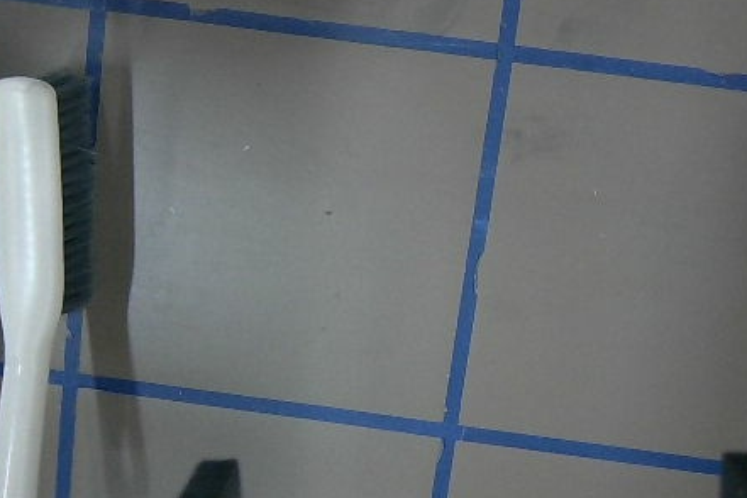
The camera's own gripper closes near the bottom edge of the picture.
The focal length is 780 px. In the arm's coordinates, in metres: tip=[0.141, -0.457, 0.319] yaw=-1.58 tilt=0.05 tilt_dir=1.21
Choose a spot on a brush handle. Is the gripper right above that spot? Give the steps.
Brush handle: at (22, 110)
Going straight down, the gripper lands at: (465, 245)
Gap right in the image ≈ -0.237 m
Gap up in the image ≈ 0.087 m
Image right, in the arm's axes = (cos(yaw), sin(yaw)) = (cos(-1.58), sin(-1.58)) = (-0.009, -1.000)
Image up, in the arm's axes = (-sin(yaw), cos(yaw)) = (1.000, -0.009)
Move = gap right × image right + gap up × image up = -0.237 × (-0.009, -1.000) + 0.087 × (1.000, -0.009) = (0.089, 0.236) m
New position = tip + move = (0.141, -0.457) + (0.089, 0.236) = (0.230, -0.221) m
Length of the move = √(0.089² + 0.236²) = 0.252 m
Lined up (within 0.02 m)? 0.252 ≥ 0.02, so no
